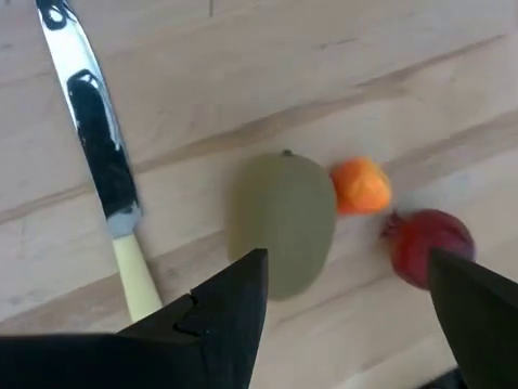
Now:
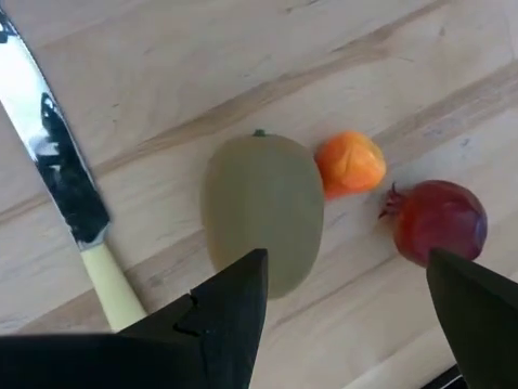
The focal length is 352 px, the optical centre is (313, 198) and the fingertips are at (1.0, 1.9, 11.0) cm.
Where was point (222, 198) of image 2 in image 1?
[251, 205]
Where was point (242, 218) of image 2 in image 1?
[266, 225]
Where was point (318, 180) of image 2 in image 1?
[332, 197]
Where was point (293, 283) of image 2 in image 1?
[302, 286]
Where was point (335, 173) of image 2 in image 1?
[348, 194]
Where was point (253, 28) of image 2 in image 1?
[290, 59]
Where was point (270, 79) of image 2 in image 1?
[300, 104]
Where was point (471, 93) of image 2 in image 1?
[473, 135]
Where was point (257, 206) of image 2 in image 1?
[281, 216]
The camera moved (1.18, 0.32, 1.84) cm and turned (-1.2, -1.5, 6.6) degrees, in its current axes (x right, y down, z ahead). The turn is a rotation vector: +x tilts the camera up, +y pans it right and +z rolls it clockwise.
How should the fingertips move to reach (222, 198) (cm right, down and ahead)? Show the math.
Match in image 1: (251, 205)
Lens distortion: small
Without the rotation = (251, 205) rotated by (1.2, 1.5, -6.6) degrees = (261, 204)
Disparity in x = 261 − 222 = 39 px
Pixels from centre = 261 − 313 = -52 px
Depth = (focal length × move right − pixels from centre × move ahead) ÷ disparity = (352 × 1.18 − (-52) × 1.84) ÷ 39 = (415.36 − (-95.68)) ÷ 39 = 511.04 ÷ 39 = 13.1 cm
Right of the camera = (x − centre x) × depth ÷ focal length = (222 − 313) × 13.1 ÷ 352 = -3.4 cm
Down from the camera = (y − centre y) × depth ÷ focal length = (198 − 198) × 13.1 ÷ 352 = 0.0 cm
From the fingertips = (right, down, depth) − fingertips = (-3.4, 0.0, 13.1) − (1.0, 1.9, 11.0) = (-4.4, -1.9, 2.1) cm
Between the fingers? no
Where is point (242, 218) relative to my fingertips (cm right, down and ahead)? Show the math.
Match in image 1: (266, 225)
Lens distortion: small
Without the rotation = (266, 225) rotated by (1.2, 1.5, -6.6) degrees = (278, 222)
Disparity in x = 278 − 242 = 36 px
Pixels from centre = 278 − 313 = -35 px
Depth = (focal length × move right − pixels from centre × move ahead) ÷ disparity = (352 × 1.18 − (-35) × 1.84) ÷ 36 = (415.36 − (-64.4)) ÷ 36 = 479.76 ÷ 36 = 13.3 cm
Right of the camera = (x − centre x) × depth ÷ focal length = (242 − 313) × 13.3 ÷ 352 = -2.7 cm
Down from the camera = (y − centre y) × depth ÷ focal length = (218 − 198) × 13.3 ÷ 352 = 0.8 cm
From the fingertips = (right, down, depth) − fingertips = (-2.7, 0.8, 13.3) − (1.0, 1.9, 11.0) = (-3.7, -1.1, 2.3) cm
Between the fingers? no
